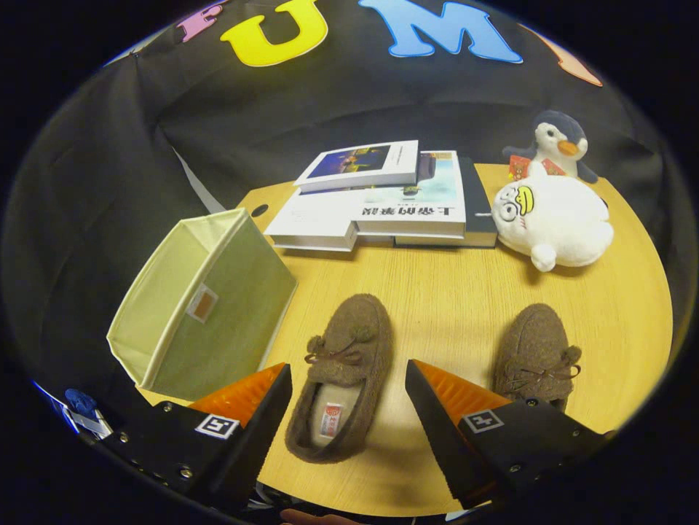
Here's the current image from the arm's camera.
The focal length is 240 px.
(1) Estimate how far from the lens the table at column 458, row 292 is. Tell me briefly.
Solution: The depth is 29.4 cm.
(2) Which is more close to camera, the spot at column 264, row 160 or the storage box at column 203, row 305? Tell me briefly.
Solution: Closer: the storage box at column 203, row 305
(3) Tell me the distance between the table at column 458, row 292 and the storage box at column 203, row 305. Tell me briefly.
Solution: Best guess: 31.6 cm.
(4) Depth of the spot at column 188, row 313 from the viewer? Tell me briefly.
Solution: About 19.5 cm from the camera.
